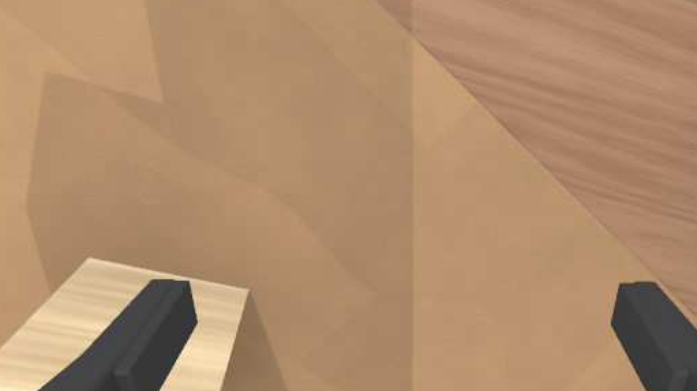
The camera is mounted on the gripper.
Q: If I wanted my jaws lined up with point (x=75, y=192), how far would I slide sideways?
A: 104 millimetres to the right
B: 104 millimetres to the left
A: B: 104 millimetres to the left
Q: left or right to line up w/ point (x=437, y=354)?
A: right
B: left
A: A: right
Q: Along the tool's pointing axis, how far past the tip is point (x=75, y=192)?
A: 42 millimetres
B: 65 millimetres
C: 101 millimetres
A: B: 65 millimetres
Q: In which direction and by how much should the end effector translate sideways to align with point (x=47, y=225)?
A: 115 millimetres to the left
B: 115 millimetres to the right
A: A: 115 millimetres to the left
